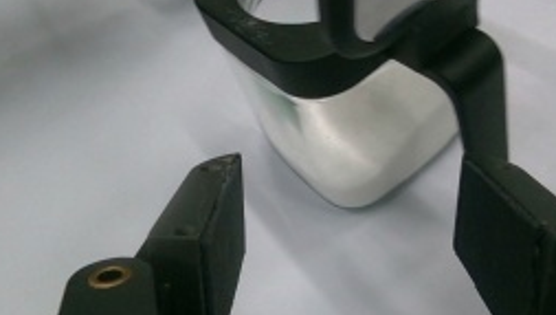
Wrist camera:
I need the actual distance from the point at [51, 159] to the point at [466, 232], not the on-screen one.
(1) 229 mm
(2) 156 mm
(1) 229 mm
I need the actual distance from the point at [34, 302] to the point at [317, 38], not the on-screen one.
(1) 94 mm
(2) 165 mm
(2) 165 mm
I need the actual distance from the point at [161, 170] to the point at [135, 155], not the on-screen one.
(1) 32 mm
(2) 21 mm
(2) 21 mm
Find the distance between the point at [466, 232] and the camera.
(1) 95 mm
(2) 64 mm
(1) 95 mm
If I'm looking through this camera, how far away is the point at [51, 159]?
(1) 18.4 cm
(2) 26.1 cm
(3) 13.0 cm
(2) 26.1 cm
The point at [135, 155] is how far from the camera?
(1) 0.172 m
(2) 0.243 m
(2) 0.243 m
